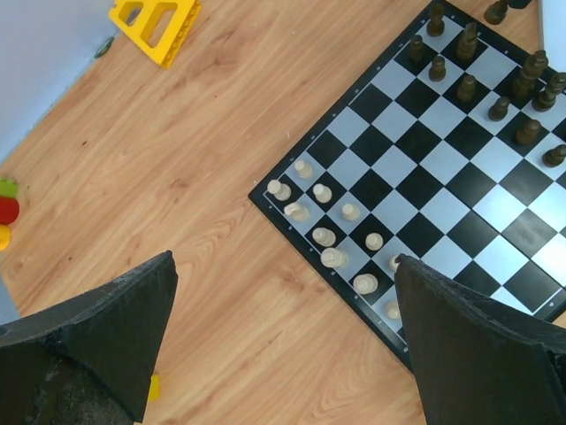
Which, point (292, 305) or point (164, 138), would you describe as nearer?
point (292, 305)

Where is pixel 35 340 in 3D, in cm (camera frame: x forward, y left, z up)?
(6.7, 4.3, -2.2)

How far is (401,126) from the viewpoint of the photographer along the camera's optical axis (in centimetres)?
37.6

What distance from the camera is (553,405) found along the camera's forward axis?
0.060 metres

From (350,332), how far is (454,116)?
0.232 metres

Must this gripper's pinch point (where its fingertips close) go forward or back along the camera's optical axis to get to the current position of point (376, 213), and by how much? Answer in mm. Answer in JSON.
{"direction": "forward", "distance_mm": 221}

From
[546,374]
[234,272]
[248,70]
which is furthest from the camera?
[248,70]

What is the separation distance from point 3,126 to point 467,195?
2.020 feet

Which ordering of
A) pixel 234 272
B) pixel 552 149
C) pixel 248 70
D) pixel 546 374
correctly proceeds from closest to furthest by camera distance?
pixel 546 374 → pixel 552 149 → pixel 234 272 → pixel 248 70

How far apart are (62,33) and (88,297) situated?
54.5 cm

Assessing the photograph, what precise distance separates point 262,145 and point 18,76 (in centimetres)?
35.6

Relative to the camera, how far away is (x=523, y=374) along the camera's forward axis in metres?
0.067

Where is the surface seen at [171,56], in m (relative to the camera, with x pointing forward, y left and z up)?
(0.496, 0.144, 0.201)

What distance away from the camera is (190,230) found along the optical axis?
45.3 cm

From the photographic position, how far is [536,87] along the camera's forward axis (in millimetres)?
341

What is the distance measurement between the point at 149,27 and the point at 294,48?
0.209m

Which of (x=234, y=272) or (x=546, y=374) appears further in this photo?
(x=234, y=272)

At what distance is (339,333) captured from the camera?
38.0 centimetres

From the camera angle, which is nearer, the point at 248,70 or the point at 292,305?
the point at 292,305

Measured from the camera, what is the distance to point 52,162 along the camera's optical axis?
0.539 metres

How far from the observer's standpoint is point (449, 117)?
0.362m

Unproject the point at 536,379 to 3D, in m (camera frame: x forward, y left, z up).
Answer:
(0.064, -0.043, -0.029)

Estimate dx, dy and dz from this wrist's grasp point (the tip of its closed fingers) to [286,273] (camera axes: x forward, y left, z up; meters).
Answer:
(0.258, -0.003, -0.046)

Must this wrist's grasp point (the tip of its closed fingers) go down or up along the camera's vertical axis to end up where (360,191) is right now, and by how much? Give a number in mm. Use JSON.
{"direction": "up", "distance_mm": 39}

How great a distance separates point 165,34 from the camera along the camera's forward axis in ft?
1.608

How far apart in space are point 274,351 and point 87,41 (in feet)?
1.607

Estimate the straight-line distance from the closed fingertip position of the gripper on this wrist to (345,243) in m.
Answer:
0.235
